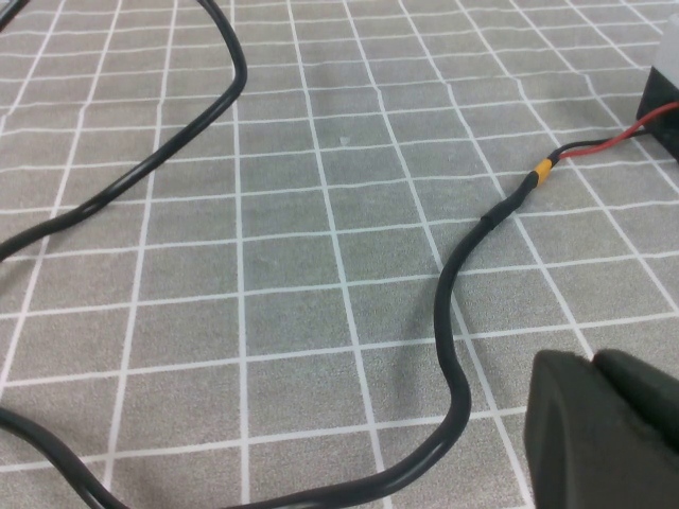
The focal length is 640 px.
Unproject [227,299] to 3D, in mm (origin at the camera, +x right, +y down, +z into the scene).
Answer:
(-53, 18, 301)

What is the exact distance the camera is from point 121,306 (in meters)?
0.302

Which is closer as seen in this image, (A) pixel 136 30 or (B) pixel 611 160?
(B) pixel 611 160

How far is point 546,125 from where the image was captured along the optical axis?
1.288 ft

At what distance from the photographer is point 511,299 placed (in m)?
0.290

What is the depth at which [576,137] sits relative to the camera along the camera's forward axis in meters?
0.382

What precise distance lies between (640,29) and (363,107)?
230 millimetres

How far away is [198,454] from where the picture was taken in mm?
245

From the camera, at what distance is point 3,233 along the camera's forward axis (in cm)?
34.5

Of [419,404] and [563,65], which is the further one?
[563,65]

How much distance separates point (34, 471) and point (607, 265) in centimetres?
25.8

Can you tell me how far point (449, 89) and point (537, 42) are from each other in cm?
9.4

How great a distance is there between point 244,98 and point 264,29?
0.342 ft

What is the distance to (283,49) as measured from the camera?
0.483 m

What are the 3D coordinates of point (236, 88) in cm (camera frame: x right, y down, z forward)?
(-6.8, -11.1, 41.5)

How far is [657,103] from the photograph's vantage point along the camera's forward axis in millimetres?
377

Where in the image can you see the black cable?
[444,319]

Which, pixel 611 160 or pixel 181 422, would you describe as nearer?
pixel 181 422
